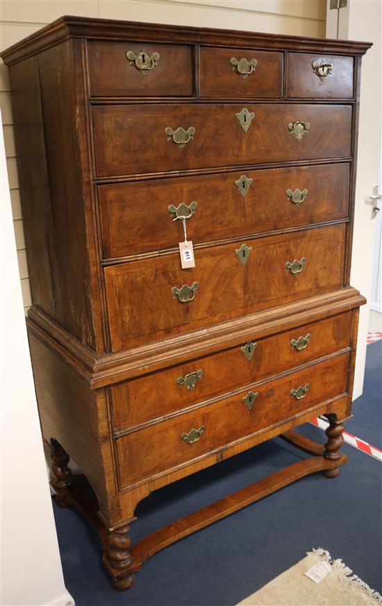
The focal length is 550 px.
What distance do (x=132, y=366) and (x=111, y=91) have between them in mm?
808

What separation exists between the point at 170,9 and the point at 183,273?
118cm

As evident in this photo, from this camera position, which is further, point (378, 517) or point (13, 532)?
point (378, 517)

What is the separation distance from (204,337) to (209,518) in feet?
2.55

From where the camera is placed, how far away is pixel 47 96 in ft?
5.45

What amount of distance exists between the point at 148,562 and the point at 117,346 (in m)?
0.93

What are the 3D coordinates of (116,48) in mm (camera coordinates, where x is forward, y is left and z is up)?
(1496, 203, 692)

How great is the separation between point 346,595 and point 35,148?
1861 millimetres

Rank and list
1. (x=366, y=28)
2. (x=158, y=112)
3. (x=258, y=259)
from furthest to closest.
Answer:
(x=366, y=28)
(x=258, y=259)
(x=158, y=112)

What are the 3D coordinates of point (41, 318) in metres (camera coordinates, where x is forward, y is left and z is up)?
(2.06, 0.56, -0.06)

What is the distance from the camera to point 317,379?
229 cm

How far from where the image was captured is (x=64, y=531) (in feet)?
7.40

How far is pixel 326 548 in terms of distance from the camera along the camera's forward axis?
211cm

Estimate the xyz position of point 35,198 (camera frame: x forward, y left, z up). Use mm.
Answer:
(1908, 541, 364)

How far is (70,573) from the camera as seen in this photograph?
2039mm

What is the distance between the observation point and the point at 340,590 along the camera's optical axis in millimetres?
1929

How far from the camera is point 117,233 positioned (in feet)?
5.30

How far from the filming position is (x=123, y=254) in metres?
1.65

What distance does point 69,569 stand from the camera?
6.75 ft

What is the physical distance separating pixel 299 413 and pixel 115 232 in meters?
1.15

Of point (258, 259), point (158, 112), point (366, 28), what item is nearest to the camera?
point (158, 112)

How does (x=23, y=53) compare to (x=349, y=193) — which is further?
(x=349, y=193)

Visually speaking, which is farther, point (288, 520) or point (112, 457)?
point (288, 520)
